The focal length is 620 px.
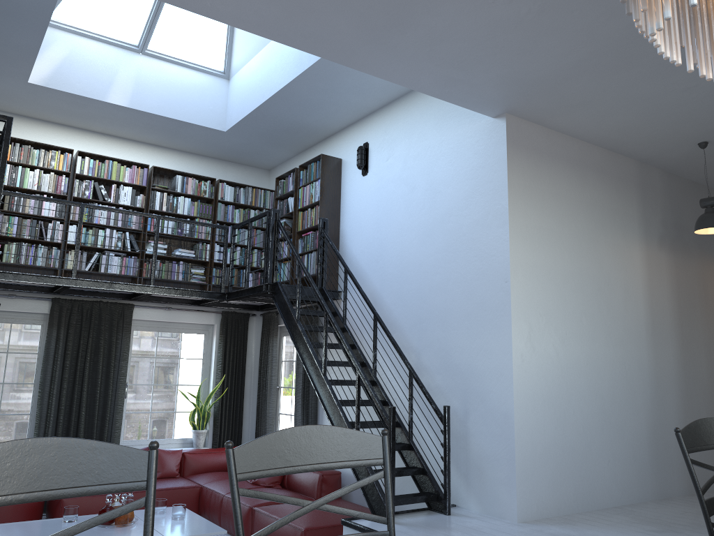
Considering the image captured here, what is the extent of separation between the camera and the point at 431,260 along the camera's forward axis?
232 inches

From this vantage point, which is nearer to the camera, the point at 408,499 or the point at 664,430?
the point at 408,499

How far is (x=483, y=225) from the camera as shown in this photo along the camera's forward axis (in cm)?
538

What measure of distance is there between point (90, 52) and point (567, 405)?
20.3 ft

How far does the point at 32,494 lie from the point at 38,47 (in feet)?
19.2

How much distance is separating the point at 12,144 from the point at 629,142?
665 centimetres

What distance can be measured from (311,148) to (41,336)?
401cm

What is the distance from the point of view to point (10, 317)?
281 inches

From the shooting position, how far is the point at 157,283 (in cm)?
801

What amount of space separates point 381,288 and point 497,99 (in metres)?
2.35

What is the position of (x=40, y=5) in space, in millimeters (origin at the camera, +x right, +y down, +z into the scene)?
(-2639, -1974, 5144)

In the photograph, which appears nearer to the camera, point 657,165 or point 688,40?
point 688,40

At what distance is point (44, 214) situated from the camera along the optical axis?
715cm

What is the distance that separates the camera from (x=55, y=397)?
23.1 ft

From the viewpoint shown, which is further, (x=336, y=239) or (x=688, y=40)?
(x=336, y=239)

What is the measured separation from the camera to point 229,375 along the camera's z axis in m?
8.23

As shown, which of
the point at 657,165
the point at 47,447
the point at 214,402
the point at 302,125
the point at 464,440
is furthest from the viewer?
the point at 214,402

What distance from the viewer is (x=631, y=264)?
6066mm

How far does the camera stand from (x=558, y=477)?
4999 millimetres

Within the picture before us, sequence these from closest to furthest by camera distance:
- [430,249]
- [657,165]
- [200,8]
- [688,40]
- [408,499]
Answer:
[688,40] < [200,8] < [408,499] < [430,249] < [657,165]

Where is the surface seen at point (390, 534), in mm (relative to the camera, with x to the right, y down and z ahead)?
(76, 666, 1412)

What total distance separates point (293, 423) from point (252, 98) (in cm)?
407

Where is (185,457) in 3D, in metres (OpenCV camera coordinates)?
(-2.09, 2.60, 7.50)
